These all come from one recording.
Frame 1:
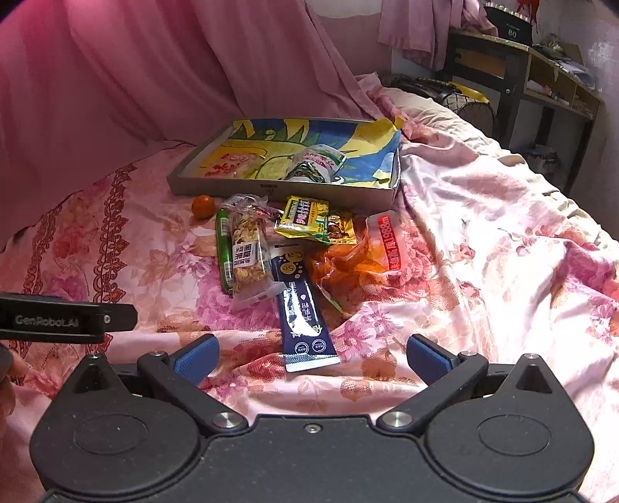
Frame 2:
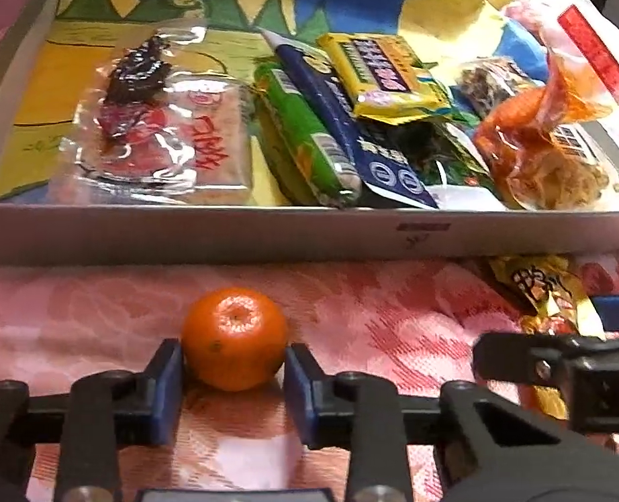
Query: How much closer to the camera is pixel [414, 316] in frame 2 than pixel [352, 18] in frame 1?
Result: 458 millimeters
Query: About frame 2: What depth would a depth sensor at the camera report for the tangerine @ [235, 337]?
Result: 133 millimeters
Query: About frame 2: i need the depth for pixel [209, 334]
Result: 133 millimeters
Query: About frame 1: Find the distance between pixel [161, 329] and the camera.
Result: 256 millimeters
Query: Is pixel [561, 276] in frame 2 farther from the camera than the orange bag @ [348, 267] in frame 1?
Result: no
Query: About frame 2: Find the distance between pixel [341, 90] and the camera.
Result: 243 millimeters
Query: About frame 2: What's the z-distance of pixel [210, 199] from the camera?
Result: 175 millimeters
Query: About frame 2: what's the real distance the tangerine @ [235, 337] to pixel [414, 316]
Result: 85 millimeters
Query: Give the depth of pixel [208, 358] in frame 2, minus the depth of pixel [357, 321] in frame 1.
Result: -132 millimeters
